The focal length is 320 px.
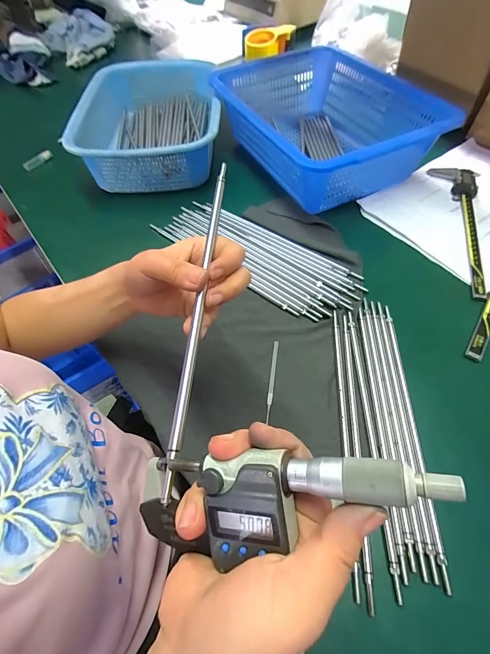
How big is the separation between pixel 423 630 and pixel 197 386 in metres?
0.286

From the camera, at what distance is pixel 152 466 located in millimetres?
183

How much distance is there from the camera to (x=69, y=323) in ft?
1.050

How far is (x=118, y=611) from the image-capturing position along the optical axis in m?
0.261

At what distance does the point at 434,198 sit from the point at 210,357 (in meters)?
0.444

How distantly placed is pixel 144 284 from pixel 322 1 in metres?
0.955

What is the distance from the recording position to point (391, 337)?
1.276ft

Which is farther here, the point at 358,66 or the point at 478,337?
the point at 358,66

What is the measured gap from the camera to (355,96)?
23.18 inches

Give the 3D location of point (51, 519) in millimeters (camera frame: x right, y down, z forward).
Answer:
(-117, 116, 194)

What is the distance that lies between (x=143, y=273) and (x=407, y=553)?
1.040ft

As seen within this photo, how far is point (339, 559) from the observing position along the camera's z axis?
12.9cm

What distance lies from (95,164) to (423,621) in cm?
64.3

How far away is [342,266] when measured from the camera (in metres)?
0.446

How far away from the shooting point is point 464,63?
1.974ft

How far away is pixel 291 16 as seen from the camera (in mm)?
781

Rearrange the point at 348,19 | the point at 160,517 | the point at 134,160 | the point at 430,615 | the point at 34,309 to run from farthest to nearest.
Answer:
the point at 348,19, the point at 134,160, the point at 34,309, the point at 430,615, the point at 160,517

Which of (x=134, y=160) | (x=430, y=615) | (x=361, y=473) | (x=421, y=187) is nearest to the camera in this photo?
(x=361, y=473)

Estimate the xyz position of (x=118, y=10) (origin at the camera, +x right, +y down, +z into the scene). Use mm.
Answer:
(-318, -794, 809)

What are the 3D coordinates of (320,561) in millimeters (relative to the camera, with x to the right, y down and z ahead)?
(31, 95, 131)

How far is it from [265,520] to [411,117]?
613 millimetres

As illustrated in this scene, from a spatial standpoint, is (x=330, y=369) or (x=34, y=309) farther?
(x=330, y=369)

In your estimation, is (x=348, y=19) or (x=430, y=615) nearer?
(x=430, y=615)
